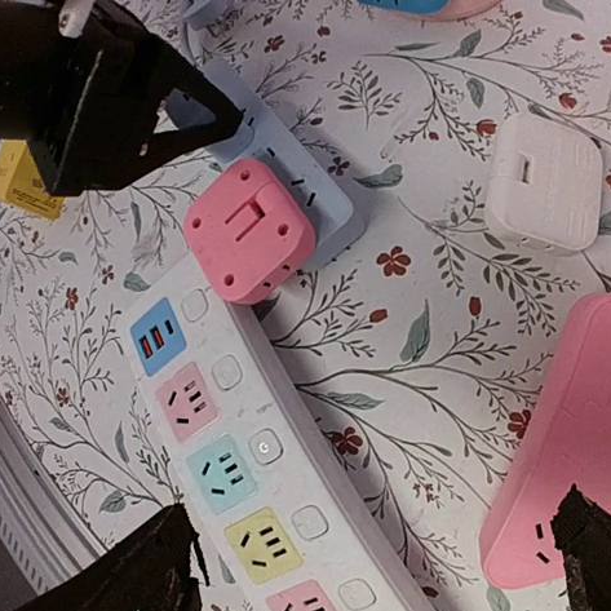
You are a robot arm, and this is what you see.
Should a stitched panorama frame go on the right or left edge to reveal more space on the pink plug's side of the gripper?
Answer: left
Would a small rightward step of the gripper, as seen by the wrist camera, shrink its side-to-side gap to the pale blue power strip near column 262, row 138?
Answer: no
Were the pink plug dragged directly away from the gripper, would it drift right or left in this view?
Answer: left
